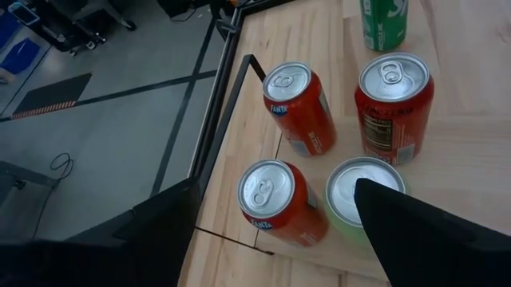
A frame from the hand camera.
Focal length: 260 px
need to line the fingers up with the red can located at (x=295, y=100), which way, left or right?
Easy: right.

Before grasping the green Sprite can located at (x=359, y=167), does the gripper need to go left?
No

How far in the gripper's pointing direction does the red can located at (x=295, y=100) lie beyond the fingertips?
16.6 centimetres along the approach axis.

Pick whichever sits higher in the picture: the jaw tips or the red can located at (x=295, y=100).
The red can located at (x=295, y=100) is higher in the picture.

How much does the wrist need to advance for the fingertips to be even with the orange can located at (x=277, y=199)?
8.9 centimetres forward.

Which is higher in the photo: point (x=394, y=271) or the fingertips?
The fingertips are higher in the photo.

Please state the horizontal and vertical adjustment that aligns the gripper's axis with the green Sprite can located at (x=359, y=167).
Move 6.8 centimetres right and 2.8 centimetres down.

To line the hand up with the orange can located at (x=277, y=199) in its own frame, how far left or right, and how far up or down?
You'd move 0.6 centimetres right and 5.9 centimetres down.

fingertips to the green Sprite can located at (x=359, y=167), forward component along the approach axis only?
About 8.5 centimetres.

